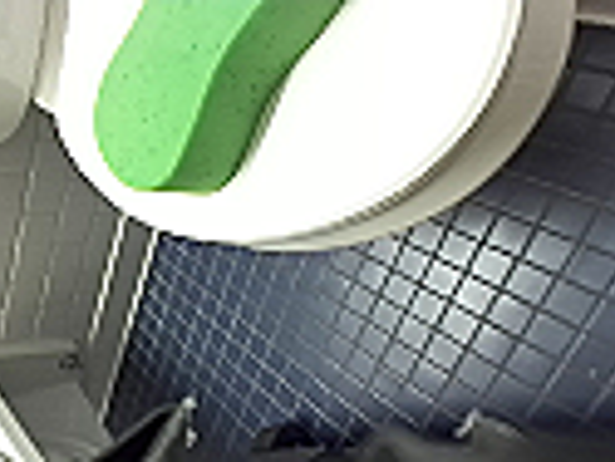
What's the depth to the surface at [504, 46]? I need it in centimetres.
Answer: Approximately 24.4 centimetres.
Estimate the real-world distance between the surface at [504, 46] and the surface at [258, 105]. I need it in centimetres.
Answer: 15.0 centimetres
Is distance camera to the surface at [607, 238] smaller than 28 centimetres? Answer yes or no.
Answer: No.
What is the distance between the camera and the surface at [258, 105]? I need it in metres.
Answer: Roughly 0.300 metres.
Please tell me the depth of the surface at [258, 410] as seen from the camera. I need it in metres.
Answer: 0.918 metres or so.
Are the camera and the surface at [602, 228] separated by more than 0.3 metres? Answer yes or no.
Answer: Yes.
